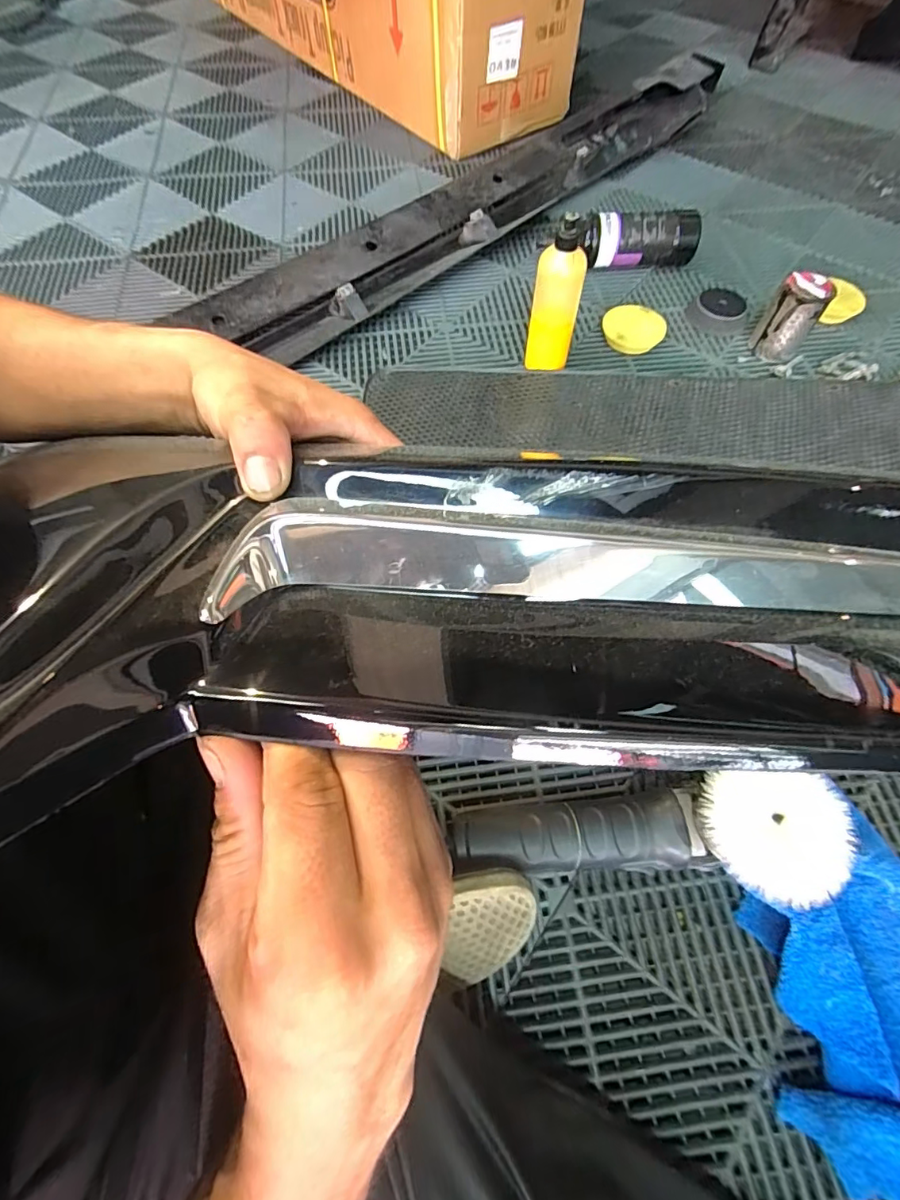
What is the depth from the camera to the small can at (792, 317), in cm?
80.5
